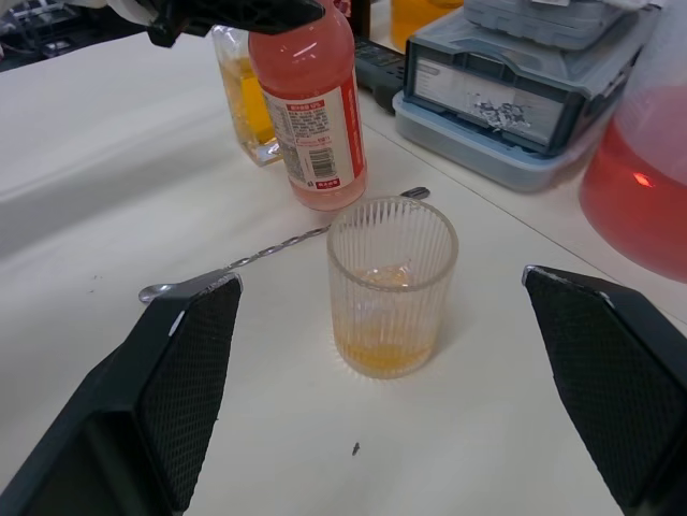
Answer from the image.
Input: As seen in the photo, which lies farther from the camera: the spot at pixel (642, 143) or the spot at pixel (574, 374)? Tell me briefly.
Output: the spot at pixel (642, 143)
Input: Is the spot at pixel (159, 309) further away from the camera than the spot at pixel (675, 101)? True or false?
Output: false
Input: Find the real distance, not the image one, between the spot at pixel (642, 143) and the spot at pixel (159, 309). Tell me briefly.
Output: Close to 327 mm.
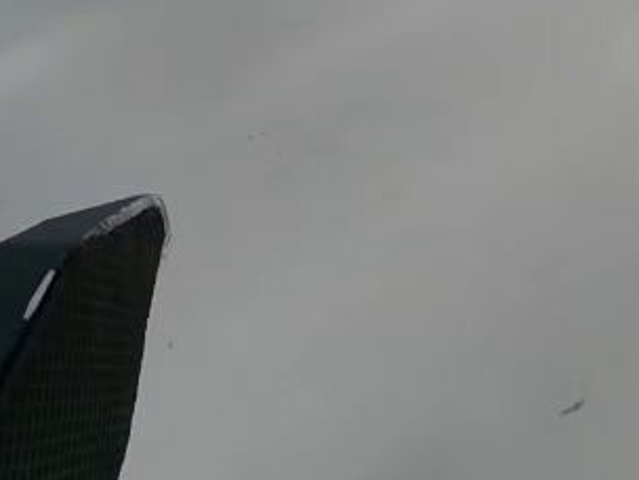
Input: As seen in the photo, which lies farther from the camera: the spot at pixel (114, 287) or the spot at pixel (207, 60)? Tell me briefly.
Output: the spot at pixel (207, 60)
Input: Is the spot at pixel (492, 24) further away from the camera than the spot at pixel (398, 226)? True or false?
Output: true
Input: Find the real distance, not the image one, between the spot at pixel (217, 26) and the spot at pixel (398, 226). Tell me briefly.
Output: Close to 111 mm.
